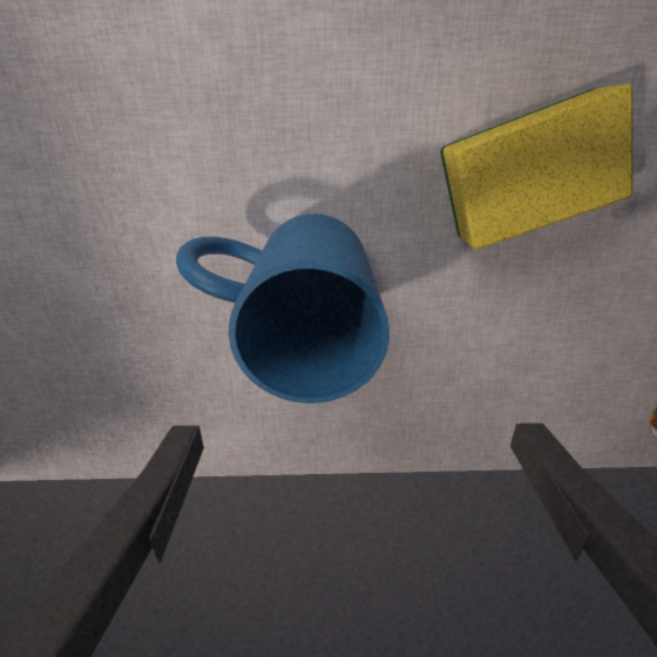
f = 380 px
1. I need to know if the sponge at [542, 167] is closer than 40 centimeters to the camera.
yes
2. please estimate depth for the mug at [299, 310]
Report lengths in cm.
27 centimeters
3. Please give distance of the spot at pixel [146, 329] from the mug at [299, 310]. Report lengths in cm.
11 centimeters
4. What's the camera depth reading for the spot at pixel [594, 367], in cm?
30 centimeters
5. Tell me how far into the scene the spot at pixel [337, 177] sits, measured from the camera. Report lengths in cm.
23 centimeters
